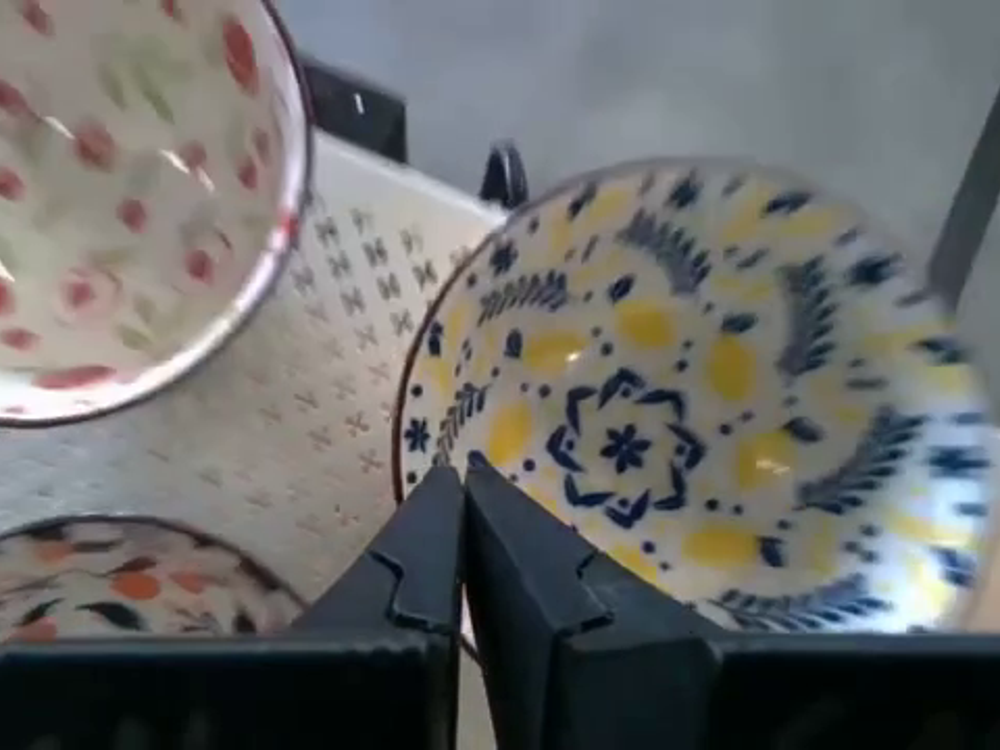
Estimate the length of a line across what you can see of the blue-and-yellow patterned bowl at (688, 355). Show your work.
Real span ≈ 13.2 cm
Opposite edges: (453, 279), (997, 494)
Span in the image = sqrt((997 - 453)^2 + (494 - 279)^2) = 585 px
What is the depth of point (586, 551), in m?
0.074
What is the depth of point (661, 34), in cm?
125.6
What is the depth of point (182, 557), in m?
0.180
